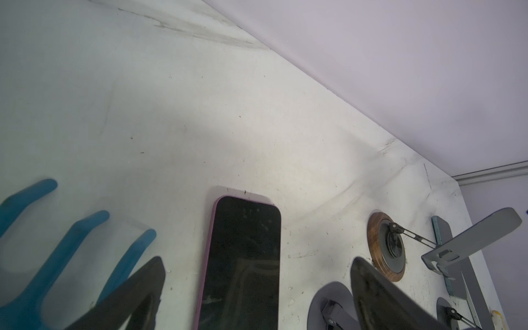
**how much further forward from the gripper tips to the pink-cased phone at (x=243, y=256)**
4.6 cm.

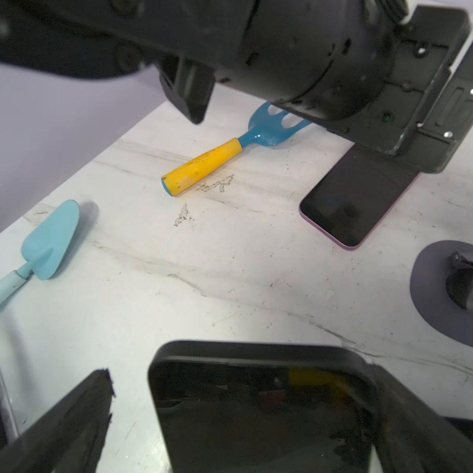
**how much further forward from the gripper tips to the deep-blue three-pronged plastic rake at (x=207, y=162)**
24.8 cm.

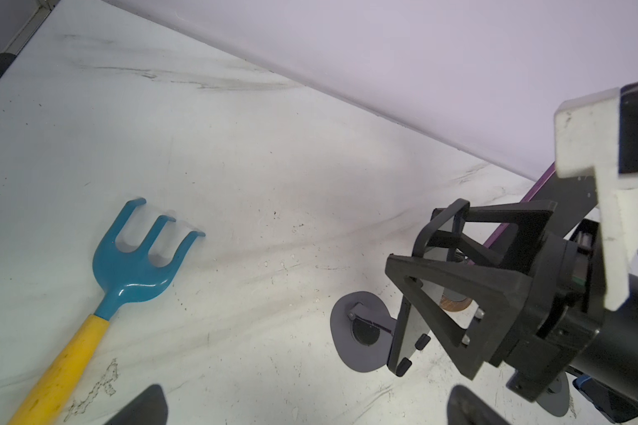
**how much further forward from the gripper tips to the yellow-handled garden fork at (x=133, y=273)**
14.6 cm.

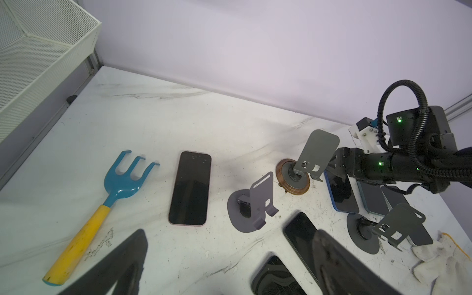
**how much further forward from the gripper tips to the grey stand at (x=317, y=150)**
25.0 cm.

